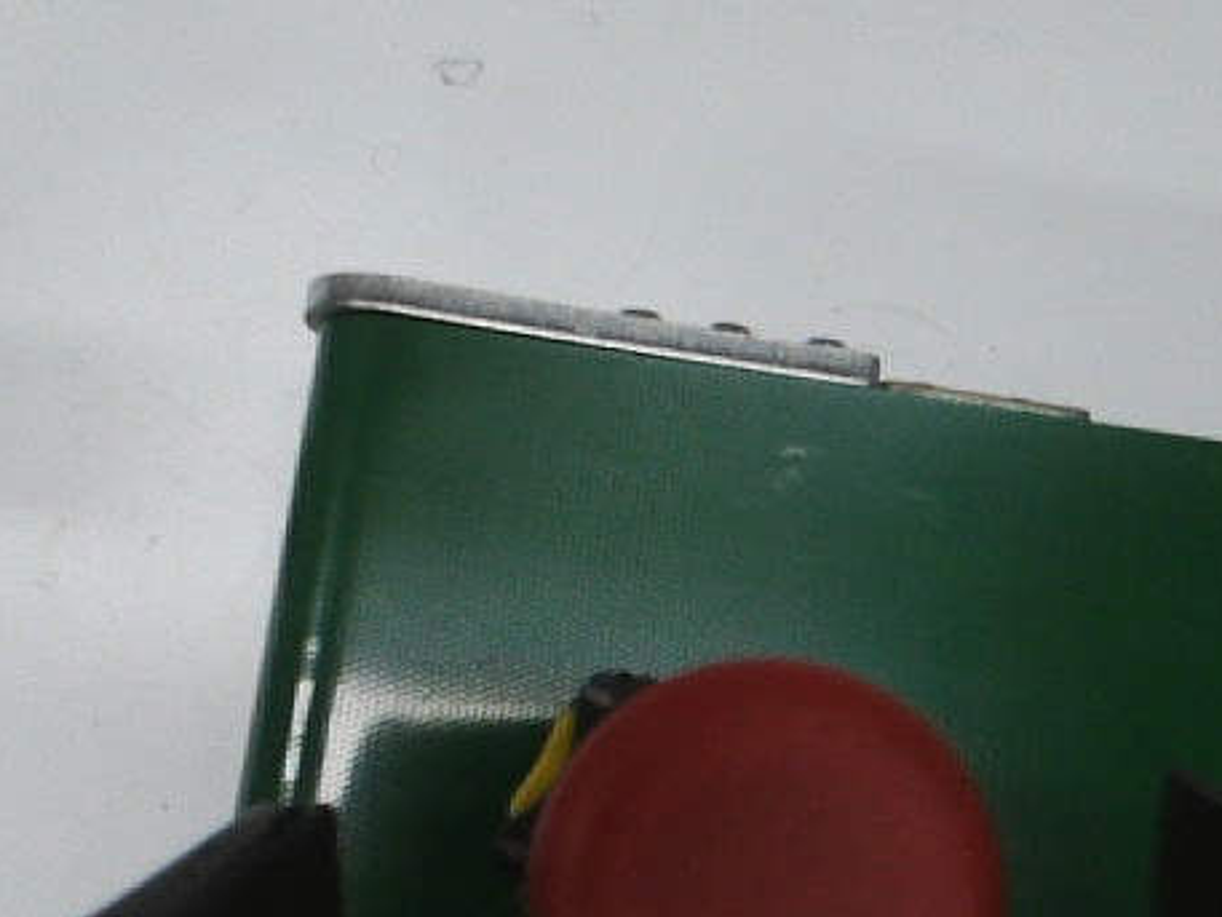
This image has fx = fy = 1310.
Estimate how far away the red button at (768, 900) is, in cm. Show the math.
Real size ≈ 4.2 cm
Endpoints: (528, 900), (1004, 900)
Apparent size = 1004 - 528 = 476 px
Distance = focal length · real size / apparent size = 1310 · 4.2 / 476 = 11.6 cm
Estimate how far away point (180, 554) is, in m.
0.239
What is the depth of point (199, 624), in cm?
23.8
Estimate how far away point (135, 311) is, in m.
0.245
